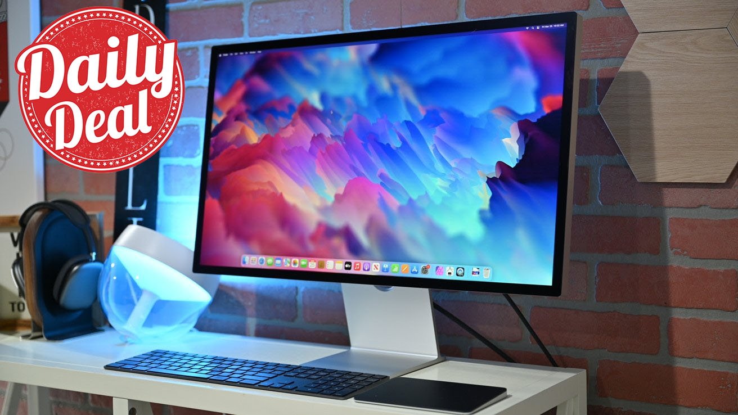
<question>real length of the red brick at x=597, y=329?
[A] 0.31 m
[B] 0.20 m
[C] 0.13 m
[D] 0.09 m</question>
<answer>[B]</answer>
<question>how long is the headphone stand at x=44, y=280
[A] 0.22 m
[B] 0.34 m</question>
<answer>[A]</answer>
<question>What is the longest measurement of the keyboard?
[A] 0.18 m
[B] 0.39 m
[C] 0.85 m
[D] 0.08 m</question>
<answer>[B]</answer>
<question>Planning a pinch grasp: is the computer monitor narrower than the 1 m finger gap?
[A] Yes
[B] No</question>
<answer>[A]</answer>
